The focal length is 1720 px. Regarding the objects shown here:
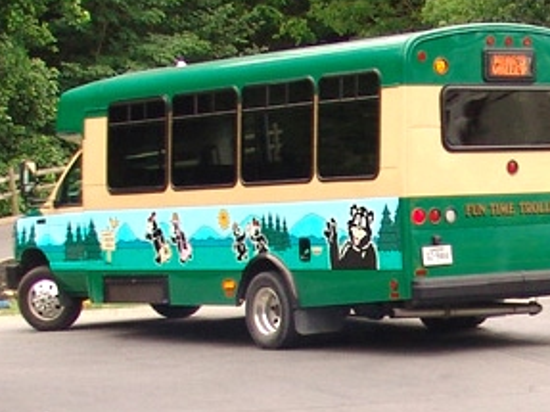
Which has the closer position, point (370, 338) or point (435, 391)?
point (435, 391)

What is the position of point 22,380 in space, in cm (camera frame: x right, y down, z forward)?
(-225, 155, 1533)

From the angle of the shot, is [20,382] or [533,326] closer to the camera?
[20,382]

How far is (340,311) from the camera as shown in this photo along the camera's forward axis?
16.9 m

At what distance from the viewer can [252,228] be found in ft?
56.5

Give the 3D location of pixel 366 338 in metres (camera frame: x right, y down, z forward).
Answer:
(0.95, 1.37, 17.96)

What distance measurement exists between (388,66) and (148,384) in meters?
3.64

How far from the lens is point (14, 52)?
38571mm

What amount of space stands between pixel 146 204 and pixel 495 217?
446 cm

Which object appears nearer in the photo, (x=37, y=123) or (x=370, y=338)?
(x=370, y=338)

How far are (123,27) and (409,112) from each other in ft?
113

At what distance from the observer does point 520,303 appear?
17056 mm

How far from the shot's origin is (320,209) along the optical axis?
16.4 metres

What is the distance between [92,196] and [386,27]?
33367mm

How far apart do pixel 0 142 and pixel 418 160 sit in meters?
26.5

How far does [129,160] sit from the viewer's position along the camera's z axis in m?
19.0

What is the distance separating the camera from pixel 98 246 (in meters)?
19.5

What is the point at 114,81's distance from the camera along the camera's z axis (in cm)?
1930

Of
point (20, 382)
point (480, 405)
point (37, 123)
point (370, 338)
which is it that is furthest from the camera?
point (37, 123)

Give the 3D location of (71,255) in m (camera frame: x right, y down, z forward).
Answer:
(-2.35, 0.57, 19.89)

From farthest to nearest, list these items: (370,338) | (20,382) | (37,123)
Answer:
(37,123) > (370,338) > (20,382)

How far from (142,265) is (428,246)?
4361mm

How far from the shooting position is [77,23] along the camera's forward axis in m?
40.5
